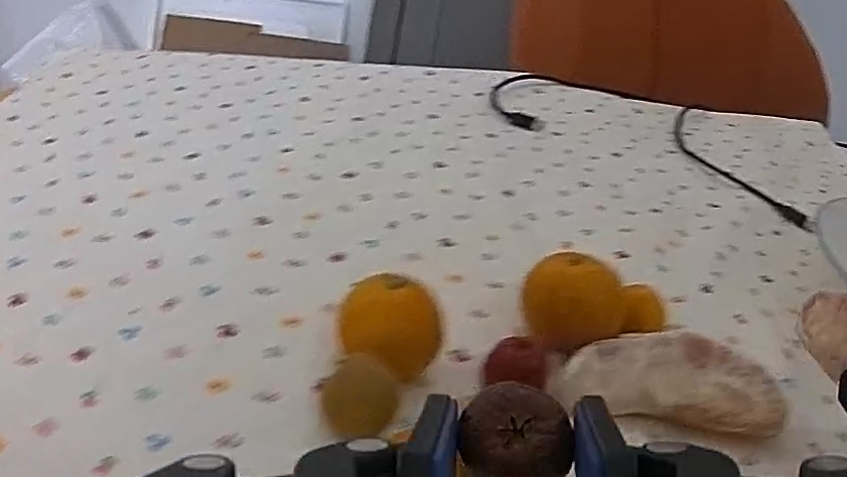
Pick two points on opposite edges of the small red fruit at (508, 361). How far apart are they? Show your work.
True span ≈ 2.2 cm
Edges: (486, 360), (547, 363)
Apparent span = √((547 - 486)² + (363 - 360)²) = 61 px
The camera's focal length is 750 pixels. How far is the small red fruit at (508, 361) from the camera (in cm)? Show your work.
Distance = focal length × true span / apparent span = 750 × 2.2 / 61 = 27.0 cm
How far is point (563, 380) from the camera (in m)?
0.272
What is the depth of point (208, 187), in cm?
36.3
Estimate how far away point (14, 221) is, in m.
0.291
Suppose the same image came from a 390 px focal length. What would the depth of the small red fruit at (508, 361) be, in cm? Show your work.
Distance = focal length × true span / apparent span = 390 × 2.2 / 61 = 14.1 cm
